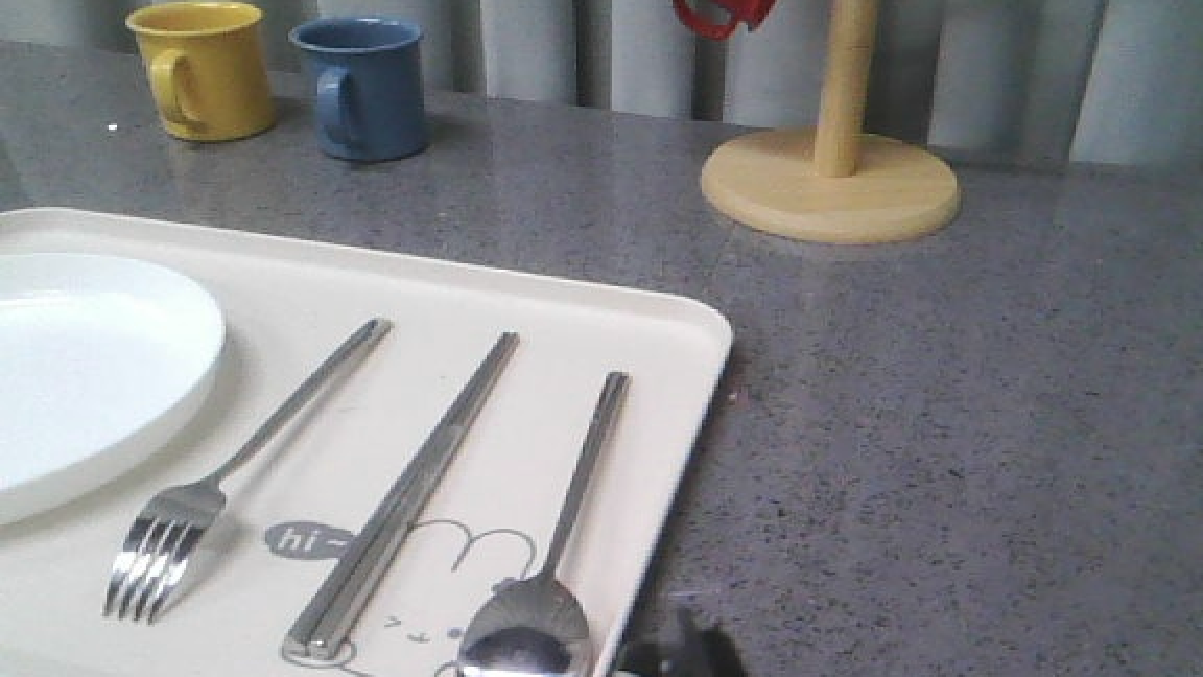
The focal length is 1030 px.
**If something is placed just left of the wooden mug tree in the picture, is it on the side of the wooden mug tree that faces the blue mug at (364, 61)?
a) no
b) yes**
b

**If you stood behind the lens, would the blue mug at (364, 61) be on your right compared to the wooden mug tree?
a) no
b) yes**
a

